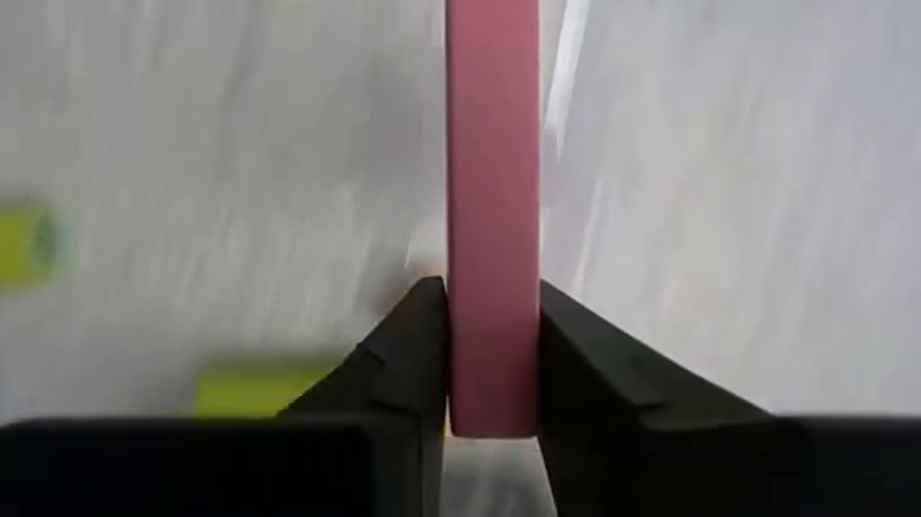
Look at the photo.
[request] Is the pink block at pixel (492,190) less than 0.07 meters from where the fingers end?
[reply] Yes.
